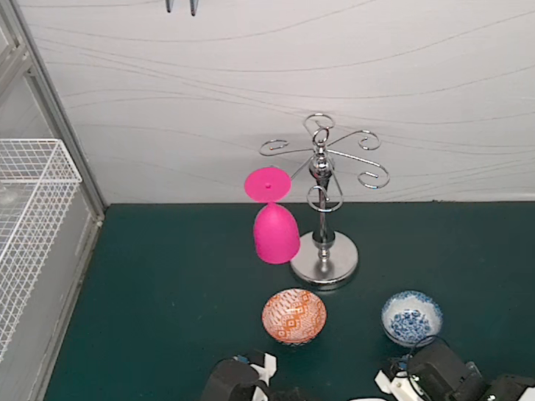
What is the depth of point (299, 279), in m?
1.10
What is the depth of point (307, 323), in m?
1.02
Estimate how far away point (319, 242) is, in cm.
104.9
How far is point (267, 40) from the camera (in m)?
0.96
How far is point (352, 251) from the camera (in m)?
1.12
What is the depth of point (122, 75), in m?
1.00
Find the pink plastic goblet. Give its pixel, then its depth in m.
(277, 229), 0.924 m
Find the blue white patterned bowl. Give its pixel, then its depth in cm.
(409, 318), 102.4 cm
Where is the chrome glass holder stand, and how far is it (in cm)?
(324, 257), 111.0 cm
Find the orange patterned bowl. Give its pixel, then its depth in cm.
(296, 316), 102.3 cm
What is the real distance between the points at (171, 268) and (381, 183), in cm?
49.2
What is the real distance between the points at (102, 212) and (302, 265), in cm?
49.4
